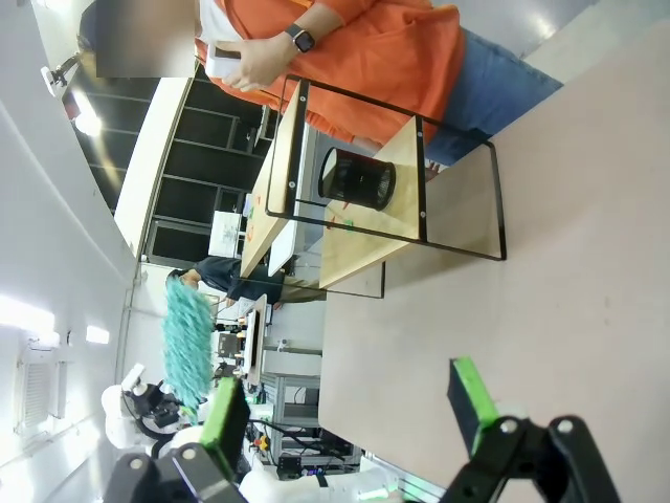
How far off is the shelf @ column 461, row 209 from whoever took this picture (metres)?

Maybe 0.65 m.

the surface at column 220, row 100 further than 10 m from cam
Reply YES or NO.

NO.

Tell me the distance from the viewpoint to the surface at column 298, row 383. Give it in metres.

The depth is 2.46 m.

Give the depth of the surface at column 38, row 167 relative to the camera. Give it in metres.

I'd estimate 1.97 m.

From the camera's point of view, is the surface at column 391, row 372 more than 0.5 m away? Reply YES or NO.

YES.

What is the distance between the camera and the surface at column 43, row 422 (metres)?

The camera is 2.24 m from the surface at column 43, row 422.

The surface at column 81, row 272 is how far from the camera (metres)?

Depth: 3.13 m.

